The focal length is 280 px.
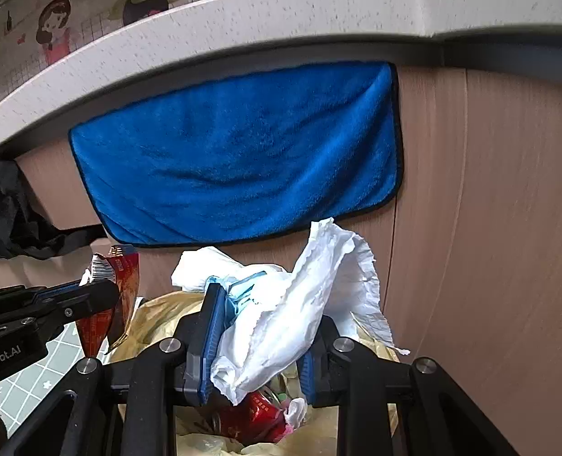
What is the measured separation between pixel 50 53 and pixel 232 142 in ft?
3.31

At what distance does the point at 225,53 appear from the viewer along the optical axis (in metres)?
0.21

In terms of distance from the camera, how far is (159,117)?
0.791 feet

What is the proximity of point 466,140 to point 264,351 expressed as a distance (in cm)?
24.9

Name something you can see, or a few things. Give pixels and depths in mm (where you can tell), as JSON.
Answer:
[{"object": "pale blue face mask", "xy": [238, 289], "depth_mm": 119}, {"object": "red can", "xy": [256, 416]}]

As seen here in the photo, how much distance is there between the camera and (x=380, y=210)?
30.6cm

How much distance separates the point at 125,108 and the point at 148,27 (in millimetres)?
90

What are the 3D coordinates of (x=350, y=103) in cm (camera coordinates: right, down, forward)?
(6.7, -11.7, 24.1)

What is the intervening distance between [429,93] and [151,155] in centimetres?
29.8

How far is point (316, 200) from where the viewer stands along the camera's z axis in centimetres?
28.4

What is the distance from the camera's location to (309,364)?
7.8 cm

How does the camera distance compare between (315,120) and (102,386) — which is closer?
(102,386)

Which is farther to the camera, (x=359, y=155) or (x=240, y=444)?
(x=359, y=155)

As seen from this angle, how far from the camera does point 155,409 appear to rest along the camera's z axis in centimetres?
5.1

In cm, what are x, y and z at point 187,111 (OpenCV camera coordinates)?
(-8.8, -11.2, 24.1)

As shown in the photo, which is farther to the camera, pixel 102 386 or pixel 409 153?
pixel 409 153

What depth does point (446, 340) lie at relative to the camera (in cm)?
27.6

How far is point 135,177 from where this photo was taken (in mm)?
268
